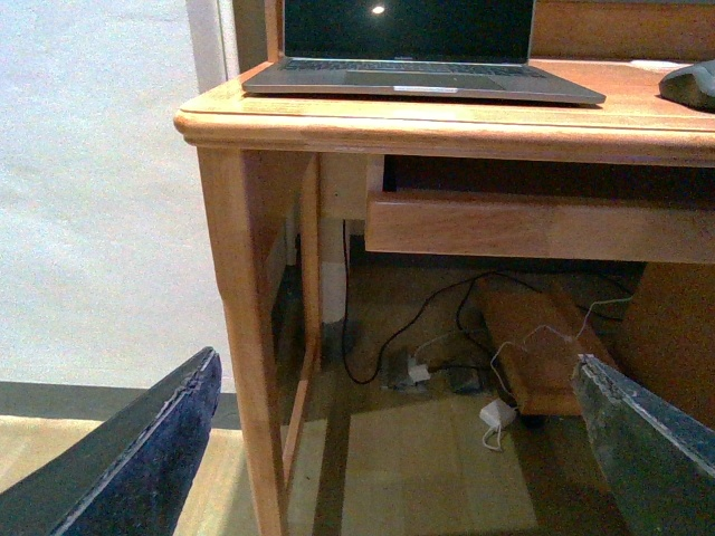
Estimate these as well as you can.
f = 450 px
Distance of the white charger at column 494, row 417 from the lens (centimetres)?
It's roughly 102.1 cm from the lens.
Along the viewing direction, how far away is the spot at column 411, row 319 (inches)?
Maybe 53.0 in.
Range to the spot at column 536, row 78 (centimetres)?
Somewhere near 42.3 cm.
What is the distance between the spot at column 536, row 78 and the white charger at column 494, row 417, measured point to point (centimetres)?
I get 80.2 cm.
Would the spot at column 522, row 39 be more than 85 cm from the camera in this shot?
No
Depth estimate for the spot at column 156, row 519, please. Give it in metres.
0.076 m or so.
